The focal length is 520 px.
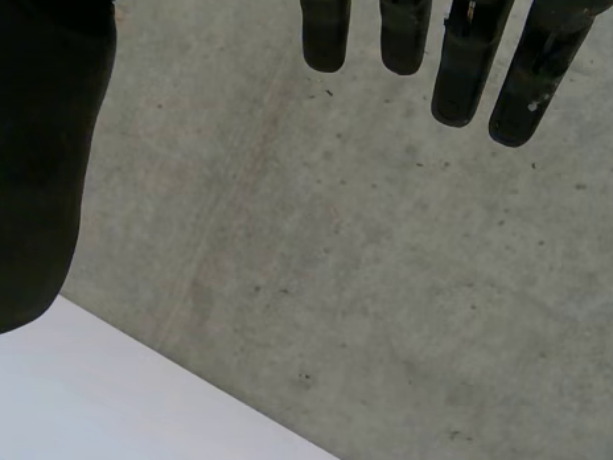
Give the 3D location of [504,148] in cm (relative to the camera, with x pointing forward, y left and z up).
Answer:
(62.6, -23.6, 9.7)

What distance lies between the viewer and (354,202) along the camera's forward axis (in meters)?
0.669

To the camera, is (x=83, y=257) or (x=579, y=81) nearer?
(x=579, y=81)

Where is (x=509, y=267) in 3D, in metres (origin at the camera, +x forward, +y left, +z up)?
(0.628, -0.245, -0.046)

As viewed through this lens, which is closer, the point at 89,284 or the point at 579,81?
the point at 579,81

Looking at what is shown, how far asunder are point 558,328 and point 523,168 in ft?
0.641

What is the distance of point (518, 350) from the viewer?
628 mm

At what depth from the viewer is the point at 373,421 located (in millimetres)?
670

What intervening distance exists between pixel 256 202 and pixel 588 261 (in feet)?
1.357

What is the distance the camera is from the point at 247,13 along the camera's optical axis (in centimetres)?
69.6

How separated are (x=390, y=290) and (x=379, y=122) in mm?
212

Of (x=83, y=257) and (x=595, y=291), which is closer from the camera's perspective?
(x=595, y=291)

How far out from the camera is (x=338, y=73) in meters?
0.670

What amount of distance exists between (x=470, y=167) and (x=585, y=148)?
12.9cm

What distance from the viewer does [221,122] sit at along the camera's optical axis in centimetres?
70.9

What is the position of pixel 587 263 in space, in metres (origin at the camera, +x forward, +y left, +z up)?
(0.608, -0.329, -0.040)

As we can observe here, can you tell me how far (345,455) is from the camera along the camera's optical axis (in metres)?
0.679

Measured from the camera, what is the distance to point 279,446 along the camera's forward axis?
0.643m

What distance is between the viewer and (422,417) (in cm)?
65.6

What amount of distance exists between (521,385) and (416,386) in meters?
0.126

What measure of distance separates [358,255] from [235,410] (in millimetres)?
260
